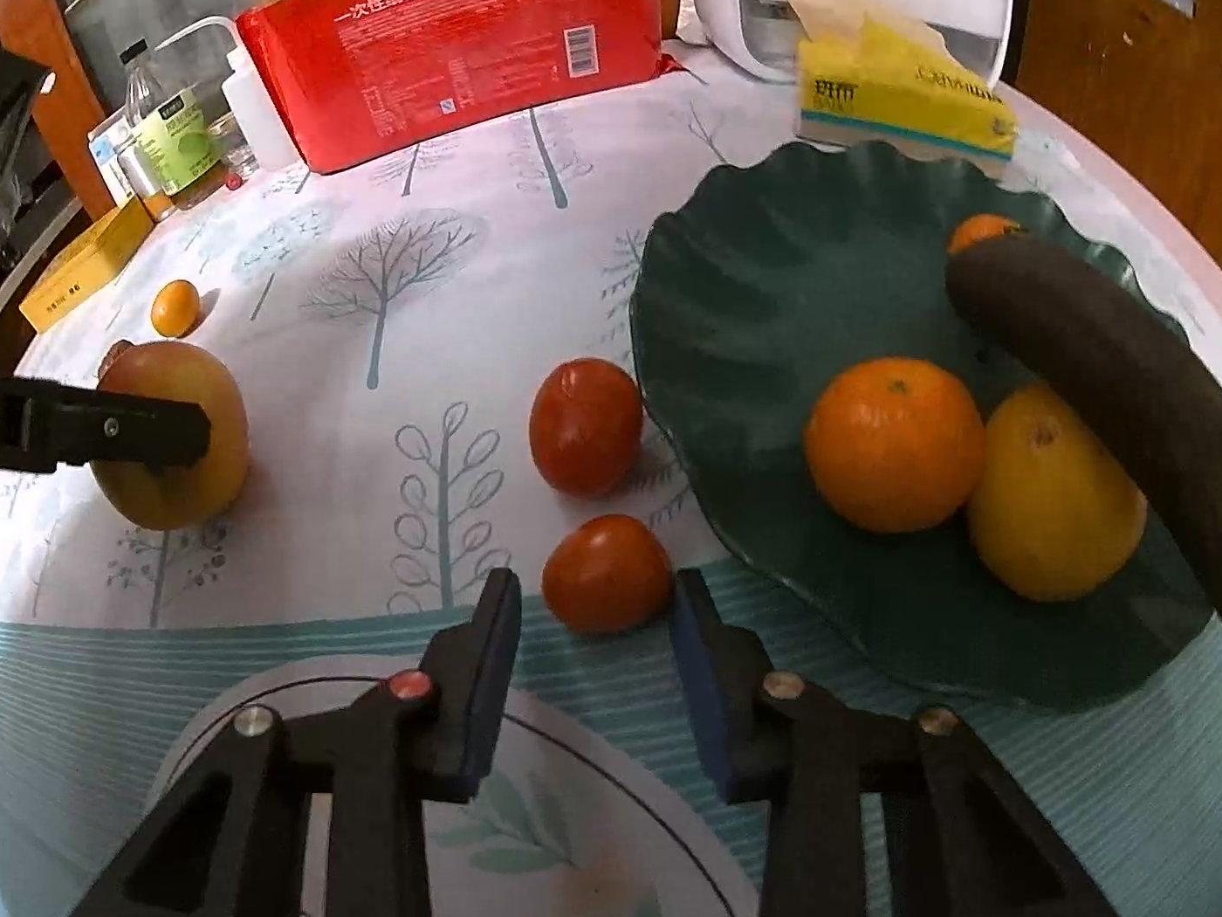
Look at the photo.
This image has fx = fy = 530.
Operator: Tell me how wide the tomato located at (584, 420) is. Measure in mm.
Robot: 29 mm
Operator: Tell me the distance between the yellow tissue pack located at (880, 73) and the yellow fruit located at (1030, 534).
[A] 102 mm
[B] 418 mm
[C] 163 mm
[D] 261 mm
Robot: [D]
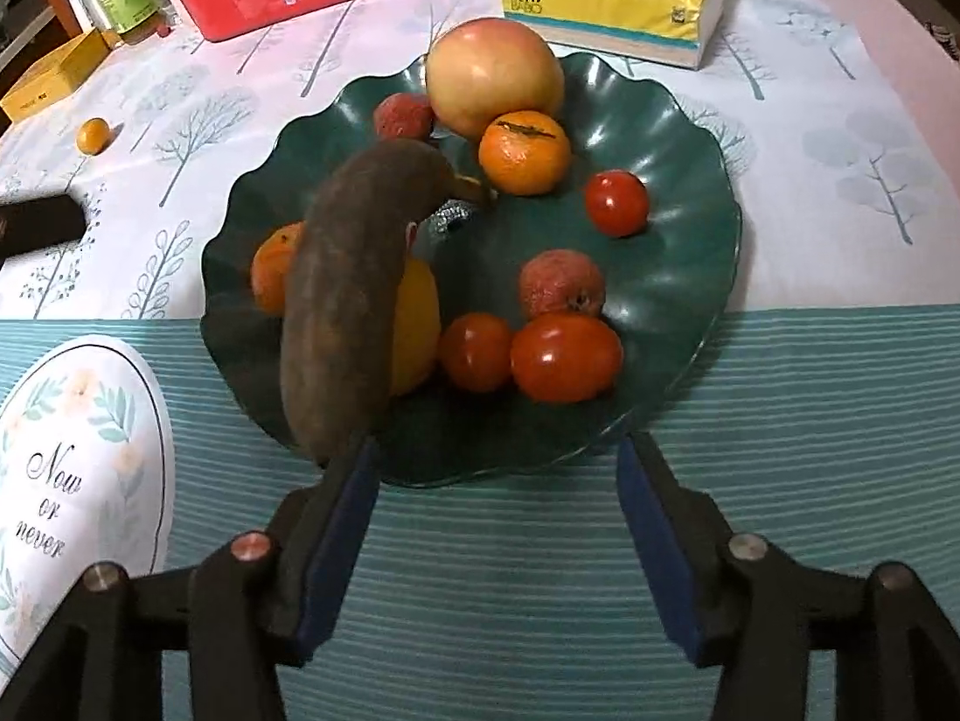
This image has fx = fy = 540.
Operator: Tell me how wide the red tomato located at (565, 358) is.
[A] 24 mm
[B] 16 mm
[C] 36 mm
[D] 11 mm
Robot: [C]
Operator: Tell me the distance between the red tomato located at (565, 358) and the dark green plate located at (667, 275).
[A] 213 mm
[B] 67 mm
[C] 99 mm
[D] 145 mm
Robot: [B]
